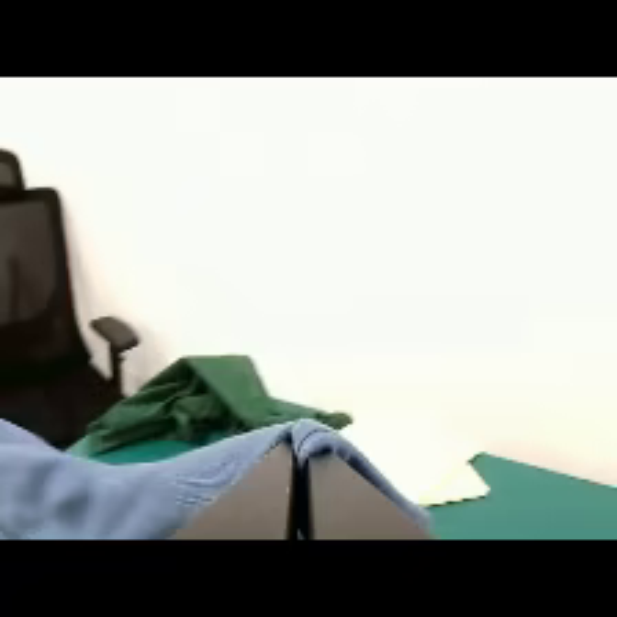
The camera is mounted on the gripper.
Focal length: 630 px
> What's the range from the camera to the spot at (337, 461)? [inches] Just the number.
5.5
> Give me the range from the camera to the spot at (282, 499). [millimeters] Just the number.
122
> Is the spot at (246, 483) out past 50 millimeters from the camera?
Yep
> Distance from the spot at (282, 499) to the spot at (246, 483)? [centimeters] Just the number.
1.0
